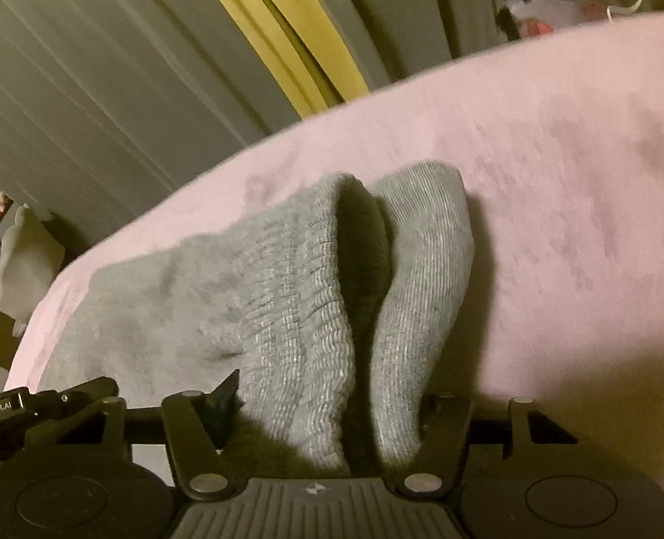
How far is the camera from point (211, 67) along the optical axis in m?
0.869

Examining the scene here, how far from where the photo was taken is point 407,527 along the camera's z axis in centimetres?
4.4

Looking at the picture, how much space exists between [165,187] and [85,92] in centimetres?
48.9

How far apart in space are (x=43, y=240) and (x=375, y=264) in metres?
1.796

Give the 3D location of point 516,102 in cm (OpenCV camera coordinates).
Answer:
(16.0, -14.5, 25.6)

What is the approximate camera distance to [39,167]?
108.8 cm

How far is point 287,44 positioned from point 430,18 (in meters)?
0.395

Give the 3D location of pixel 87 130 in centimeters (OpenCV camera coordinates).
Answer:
(-85.6, -50.6, 98.6)

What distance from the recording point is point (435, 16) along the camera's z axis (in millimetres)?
754

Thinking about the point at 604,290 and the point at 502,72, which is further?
the point at 502,72

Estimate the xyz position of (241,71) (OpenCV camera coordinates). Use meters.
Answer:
(-0.250, -0.568, 0.891)

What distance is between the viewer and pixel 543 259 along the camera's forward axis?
0.179 meters

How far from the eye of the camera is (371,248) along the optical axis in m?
0.141

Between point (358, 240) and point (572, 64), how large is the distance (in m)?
0.312

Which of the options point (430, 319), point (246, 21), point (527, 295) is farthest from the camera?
point (246, 21)

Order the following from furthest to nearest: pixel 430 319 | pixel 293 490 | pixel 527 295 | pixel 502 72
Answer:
pixel 502 72
pixel 527 295
pixel 430 319
pixel 293 490

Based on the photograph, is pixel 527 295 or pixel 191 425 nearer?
pixel 191 425

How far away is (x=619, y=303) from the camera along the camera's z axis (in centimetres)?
14.1

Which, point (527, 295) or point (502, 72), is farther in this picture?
point (502, 72)

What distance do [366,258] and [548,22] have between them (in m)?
1.010

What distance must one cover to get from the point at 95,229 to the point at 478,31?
5.600 ft

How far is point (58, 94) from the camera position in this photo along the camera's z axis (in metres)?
0.846

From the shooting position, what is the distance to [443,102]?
11.74 inches
